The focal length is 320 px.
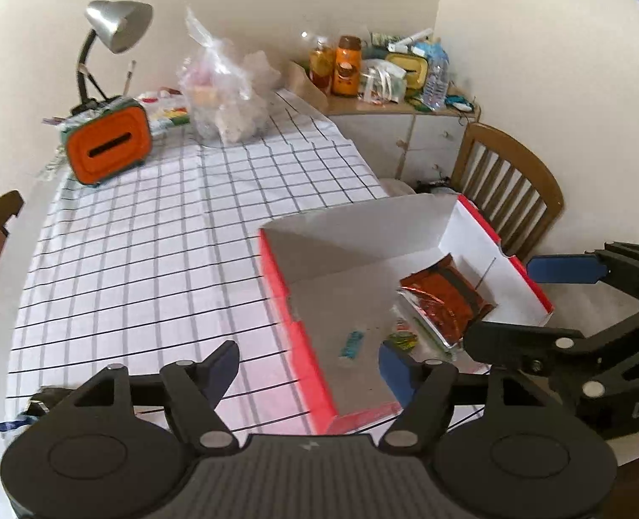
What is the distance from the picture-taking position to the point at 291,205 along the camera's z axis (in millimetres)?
540

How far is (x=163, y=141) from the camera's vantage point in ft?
2.22

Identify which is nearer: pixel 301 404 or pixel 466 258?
pixel 301 404

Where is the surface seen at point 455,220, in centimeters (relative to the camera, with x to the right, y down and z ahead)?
(20.1, -5.9, 43.4)

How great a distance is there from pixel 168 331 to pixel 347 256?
25.5 cm

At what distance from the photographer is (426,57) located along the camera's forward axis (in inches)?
36.08

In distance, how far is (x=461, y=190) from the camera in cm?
111.3

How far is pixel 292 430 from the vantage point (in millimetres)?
297

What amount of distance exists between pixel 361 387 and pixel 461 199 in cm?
28.8

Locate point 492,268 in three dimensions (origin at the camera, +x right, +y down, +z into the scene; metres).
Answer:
(0.233, 0.010, 0.380)

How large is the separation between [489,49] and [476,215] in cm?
87.5

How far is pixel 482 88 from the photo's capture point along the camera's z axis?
90.7 centimetres

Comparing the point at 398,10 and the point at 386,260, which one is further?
the point at 398,10

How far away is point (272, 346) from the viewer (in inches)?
14.27

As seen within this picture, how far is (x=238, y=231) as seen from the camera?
487 millimetres

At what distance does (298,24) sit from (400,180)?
65.7 cm

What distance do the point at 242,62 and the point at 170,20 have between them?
1.636 feet

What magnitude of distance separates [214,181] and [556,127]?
0.94 m

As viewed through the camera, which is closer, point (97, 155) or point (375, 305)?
point (375, 305)

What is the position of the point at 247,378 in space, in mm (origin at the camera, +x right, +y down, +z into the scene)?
(-80, 133, 332)

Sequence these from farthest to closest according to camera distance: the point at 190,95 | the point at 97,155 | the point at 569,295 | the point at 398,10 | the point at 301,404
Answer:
the point at 398,10, the point at 569,295, the point at 190,95, the point at 97,155, the point at 301,404

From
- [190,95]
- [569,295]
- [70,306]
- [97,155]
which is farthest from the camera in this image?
[569,295]

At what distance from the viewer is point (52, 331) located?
326 mm
